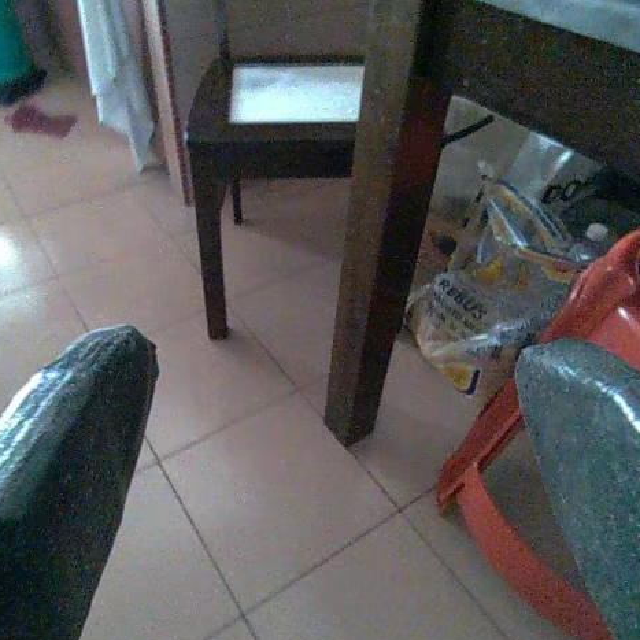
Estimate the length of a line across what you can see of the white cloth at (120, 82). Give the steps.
Actual size ≈ 12.2 cm
Edge pixels: (91, 89), (142, 77)
Size in the image = sqrt((142 - 91)^2 + (89 - 77)^2) = 52 px
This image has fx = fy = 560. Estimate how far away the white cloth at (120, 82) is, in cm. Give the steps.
Depth = focal length * actual size / size in the image = 560 * 12.2 / 52 = 131.4 cm
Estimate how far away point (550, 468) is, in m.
0.09
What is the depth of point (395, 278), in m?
0.66
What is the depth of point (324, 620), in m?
0.73
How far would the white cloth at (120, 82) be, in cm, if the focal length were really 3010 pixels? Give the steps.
Depth = focal length * actual size / size in the image = 3010 * 12.2 / 52 = 706.2 cm
